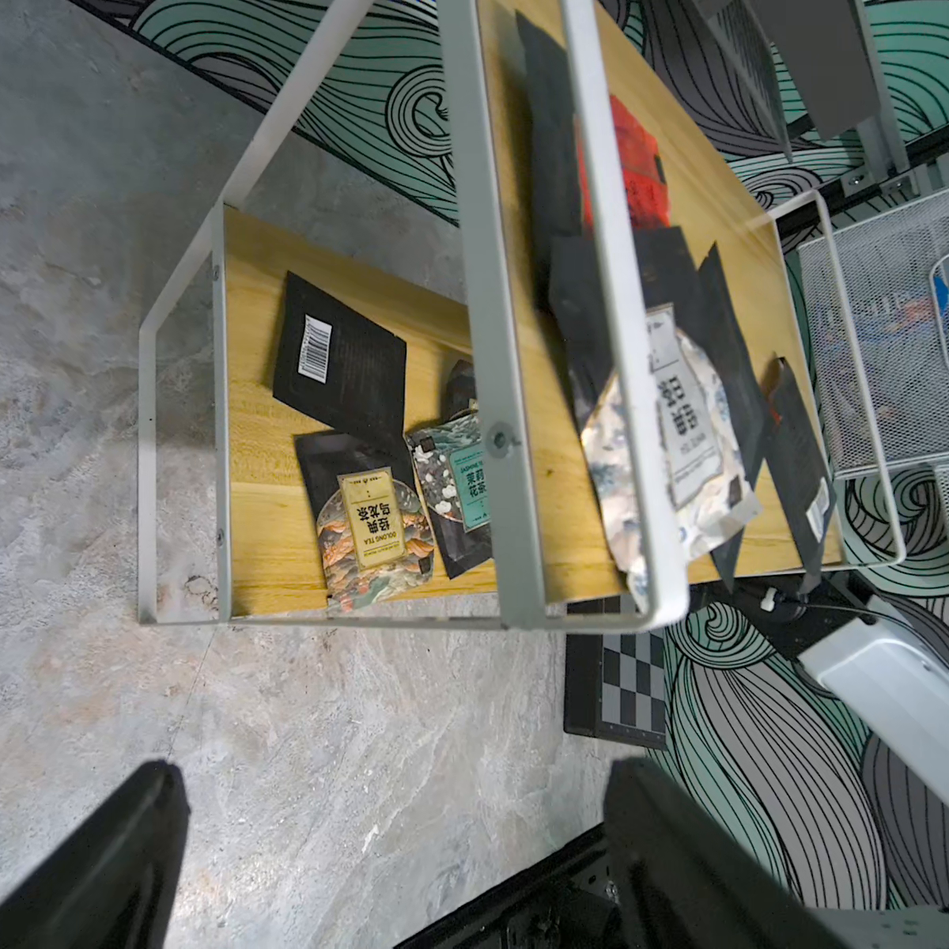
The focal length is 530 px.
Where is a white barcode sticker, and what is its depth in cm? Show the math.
Pixel: (319, 334)
Opposite edges: (311, 378), (319, 321)
Apparent span = √((319 - 311)² + (378 - 321)²) = 58 px
True span ≈ 3.4 cm
Distance from the camera = focal length · true span / apparent span = 530 · 3.4 / 58 = 31.1 cm
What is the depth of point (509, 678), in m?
0.592
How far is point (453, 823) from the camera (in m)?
0.506
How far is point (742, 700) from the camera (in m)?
0.746
